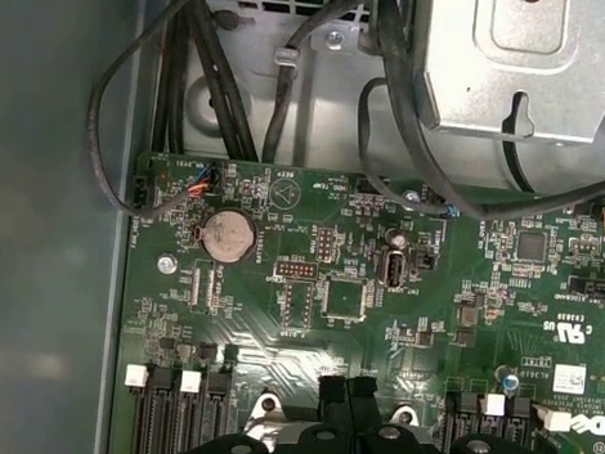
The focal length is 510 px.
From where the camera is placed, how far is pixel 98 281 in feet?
0.62

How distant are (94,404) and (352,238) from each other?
4.64 inches

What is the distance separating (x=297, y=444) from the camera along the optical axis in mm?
109

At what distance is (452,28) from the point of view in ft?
0.40

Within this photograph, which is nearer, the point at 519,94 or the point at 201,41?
the point at 519,94

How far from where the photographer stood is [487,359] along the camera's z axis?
20.9 cm

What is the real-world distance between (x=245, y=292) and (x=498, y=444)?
120 mm

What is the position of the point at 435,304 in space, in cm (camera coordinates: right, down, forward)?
(5.4, 3.1, 20.8)

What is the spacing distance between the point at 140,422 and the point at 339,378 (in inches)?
3.89

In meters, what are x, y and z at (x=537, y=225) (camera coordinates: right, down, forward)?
(0.096, -0.001, 0.206)

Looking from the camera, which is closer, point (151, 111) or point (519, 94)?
point (519, 94)

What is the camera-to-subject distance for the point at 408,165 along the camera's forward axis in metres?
0.21

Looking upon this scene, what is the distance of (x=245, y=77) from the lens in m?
0.22

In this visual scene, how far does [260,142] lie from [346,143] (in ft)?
0.12

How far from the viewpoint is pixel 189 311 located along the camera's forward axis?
20.9cm

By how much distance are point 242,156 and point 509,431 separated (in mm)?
154

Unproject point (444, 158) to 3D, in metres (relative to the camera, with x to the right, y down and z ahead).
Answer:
(0.061, -0.029, 0.217)

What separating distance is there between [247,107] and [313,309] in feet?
0.30

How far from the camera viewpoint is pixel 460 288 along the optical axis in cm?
20.7

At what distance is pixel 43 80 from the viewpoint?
0.13 meters
